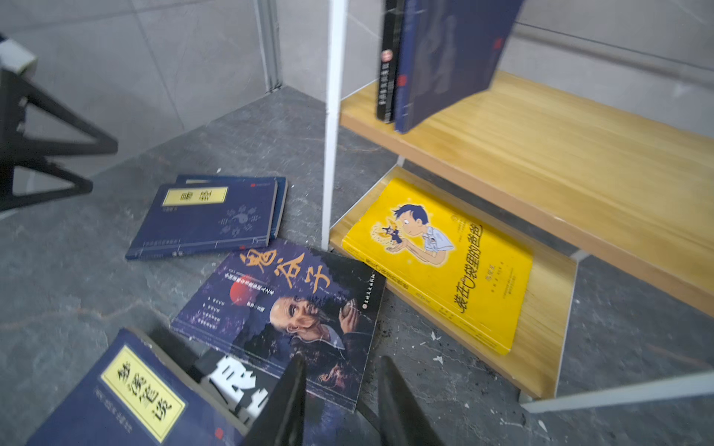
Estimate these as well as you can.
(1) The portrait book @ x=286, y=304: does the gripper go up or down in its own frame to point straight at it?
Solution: Go down.
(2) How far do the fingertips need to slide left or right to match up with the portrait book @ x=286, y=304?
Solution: Close to 6.8cm left.
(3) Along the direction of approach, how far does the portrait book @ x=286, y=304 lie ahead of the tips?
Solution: Roughly 15.7cm ahead of the tips.
